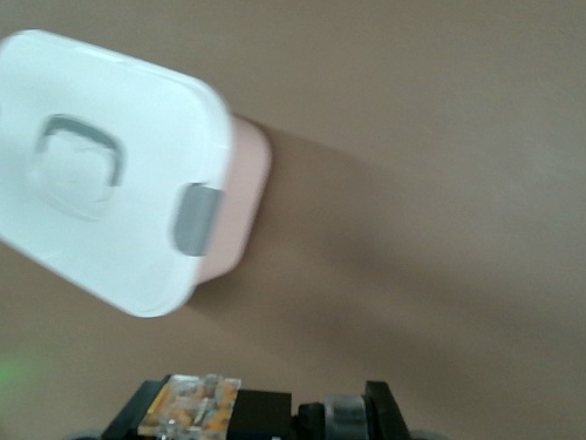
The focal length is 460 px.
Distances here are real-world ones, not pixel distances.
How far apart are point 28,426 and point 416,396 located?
2.096ft

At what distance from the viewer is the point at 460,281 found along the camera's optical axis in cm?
46.8

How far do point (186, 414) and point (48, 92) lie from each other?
0.412 metres

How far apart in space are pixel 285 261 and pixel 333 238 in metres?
0.066

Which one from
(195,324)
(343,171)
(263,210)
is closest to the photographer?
(343,171)

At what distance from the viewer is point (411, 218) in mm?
485

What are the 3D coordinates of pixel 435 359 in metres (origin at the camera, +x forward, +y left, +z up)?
(0.479, -0.153, -0.150)

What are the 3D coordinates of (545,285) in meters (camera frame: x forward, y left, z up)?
(0.438, -0.248, -0.064)

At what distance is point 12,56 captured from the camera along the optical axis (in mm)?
456

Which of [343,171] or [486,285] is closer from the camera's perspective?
[486,285]

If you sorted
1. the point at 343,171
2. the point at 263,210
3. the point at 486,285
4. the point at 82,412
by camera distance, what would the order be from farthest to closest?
the point at 82,412, the point at 263,210, the point at 343,171, the point at 486,285

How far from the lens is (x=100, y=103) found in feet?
1.351

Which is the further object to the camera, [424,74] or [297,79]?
[297,79]

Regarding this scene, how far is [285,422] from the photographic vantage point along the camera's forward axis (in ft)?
0.398

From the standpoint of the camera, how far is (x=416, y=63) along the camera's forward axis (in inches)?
18.91

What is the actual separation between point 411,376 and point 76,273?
1.191 feet

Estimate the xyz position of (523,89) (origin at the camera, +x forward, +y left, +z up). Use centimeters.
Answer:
(44.3, -22.5, 12.7)

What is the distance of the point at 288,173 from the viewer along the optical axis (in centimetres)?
53.9

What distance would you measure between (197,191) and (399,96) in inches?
9.69

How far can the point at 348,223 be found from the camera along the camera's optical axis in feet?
1.681

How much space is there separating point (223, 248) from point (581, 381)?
387mm

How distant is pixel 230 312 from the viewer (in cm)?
57.5
